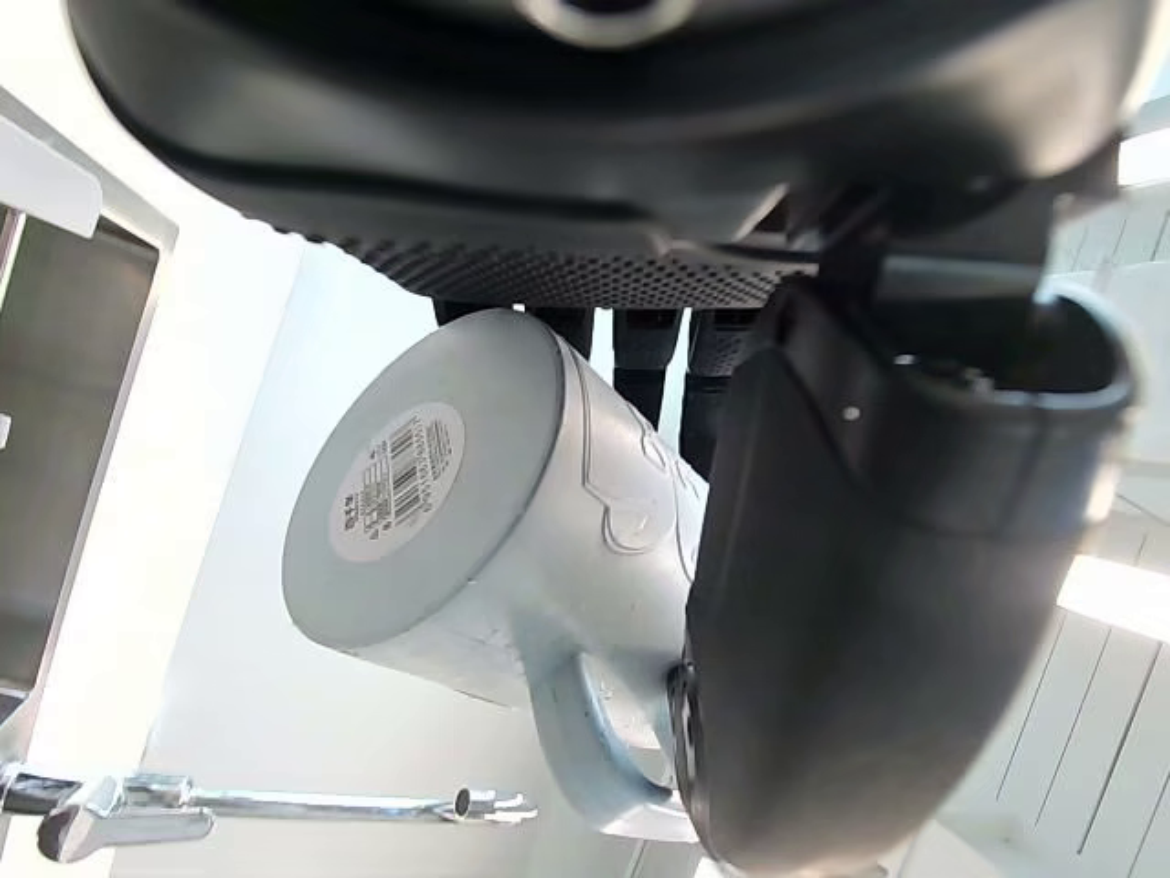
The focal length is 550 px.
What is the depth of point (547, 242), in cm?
5.9
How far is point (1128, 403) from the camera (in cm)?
4.3
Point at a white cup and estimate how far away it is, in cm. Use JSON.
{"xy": [494, 531], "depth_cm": 7.3}
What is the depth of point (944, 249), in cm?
4.5
